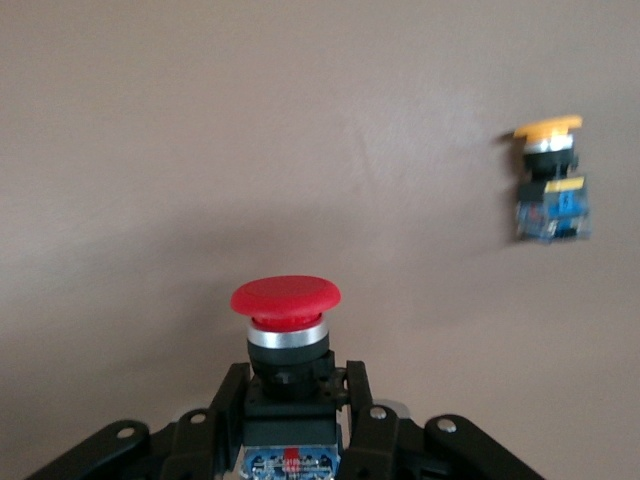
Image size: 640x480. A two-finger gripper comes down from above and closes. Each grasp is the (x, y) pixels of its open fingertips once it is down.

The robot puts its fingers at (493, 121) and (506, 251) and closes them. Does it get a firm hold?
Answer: No

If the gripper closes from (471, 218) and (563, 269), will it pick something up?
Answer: No

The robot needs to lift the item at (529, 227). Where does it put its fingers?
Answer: [[504, 187], [575, 175]]

